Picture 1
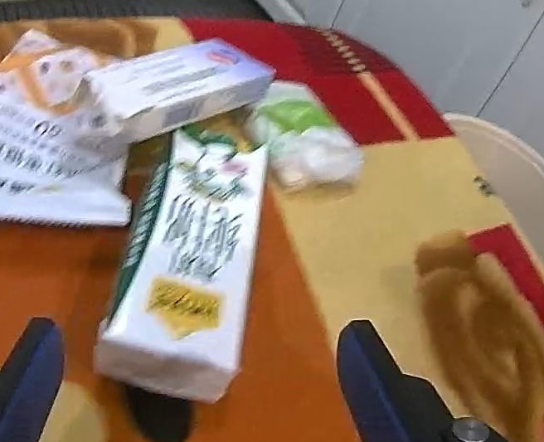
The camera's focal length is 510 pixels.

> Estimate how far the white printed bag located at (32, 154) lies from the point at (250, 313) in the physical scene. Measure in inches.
approx. 4.9 inches
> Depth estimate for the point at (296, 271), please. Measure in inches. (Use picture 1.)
approx. 9.9 inches
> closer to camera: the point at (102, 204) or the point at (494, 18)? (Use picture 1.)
the point at (102, 204)
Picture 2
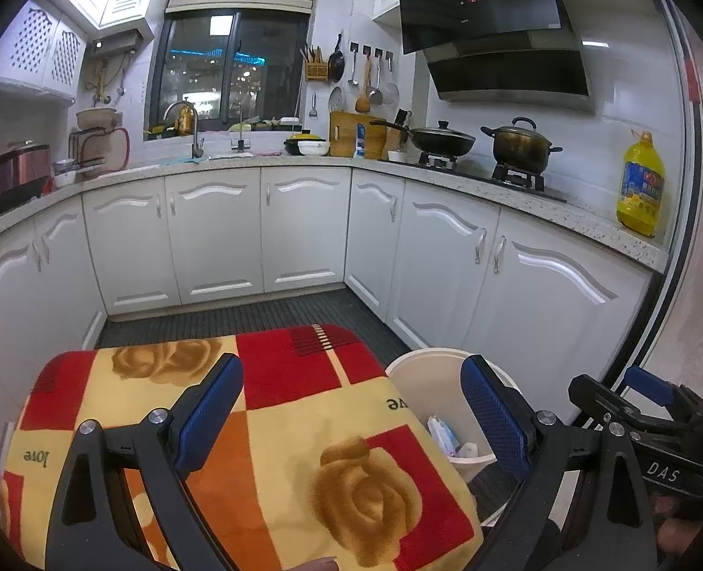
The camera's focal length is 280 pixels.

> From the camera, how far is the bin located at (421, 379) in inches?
approx. 21.5 inches
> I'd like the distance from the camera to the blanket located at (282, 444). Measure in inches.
approx. 10.4 inches
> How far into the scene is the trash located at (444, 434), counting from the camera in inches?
approx. 21.1 inches
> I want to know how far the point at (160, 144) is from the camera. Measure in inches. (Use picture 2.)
approx. 50.5 inches
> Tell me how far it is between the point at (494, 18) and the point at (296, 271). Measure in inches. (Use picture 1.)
approx. 30.7 inches
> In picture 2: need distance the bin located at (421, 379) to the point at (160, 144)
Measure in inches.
approx. 71.5 inches
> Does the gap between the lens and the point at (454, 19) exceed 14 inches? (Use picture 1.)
yep
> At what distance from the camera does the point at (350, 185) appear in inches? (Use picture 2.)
approx. 55.5 inches
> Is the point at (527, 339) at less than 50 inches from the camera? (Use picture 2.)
yep
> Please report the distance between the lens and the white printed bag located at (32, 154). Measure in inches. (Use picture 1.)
approx. 8.6 inches
